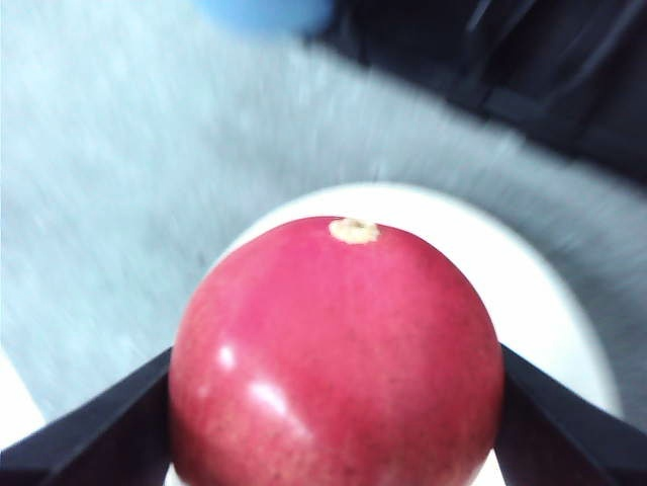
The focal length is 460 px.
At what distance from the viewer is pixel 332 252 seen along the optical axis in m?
0.09

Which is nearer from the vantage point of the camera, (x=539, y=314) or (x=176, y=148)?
(x=539, y=314)

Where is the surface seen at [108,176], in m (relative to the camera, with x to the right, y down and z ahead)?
(-0.168, -0.049, 0.345)

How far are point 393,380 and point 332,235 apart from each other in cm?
3.3

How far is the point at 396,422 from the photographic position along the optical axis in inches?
2.98

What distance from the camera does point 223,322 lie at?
0.278ft

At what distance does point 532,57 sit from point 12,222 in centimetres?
40.1

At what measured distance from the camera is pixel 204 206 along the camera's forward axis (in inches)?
11.70

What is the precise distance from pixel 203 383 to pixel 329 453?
2.5cm

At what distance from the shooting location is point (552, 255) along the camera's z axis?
203 millimetres

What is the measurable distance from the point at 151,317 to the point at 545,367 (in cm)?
22.7

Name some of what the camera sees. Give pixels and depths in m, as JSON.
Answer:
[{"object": "fruit", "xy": [335, 355], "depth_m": 0.078}]

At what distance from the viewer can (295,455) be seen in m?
0.07

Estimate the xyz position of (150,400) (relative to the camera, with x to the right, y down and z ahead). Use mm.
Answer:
(-33, 29, 83)

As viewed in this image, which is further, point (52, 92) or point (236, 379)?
point (52, 92)

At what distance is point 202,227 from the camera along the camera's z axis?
0.962ft

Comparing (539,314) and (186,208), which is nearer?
(539,314)

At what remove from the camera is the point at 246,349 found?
8.0 centimetres
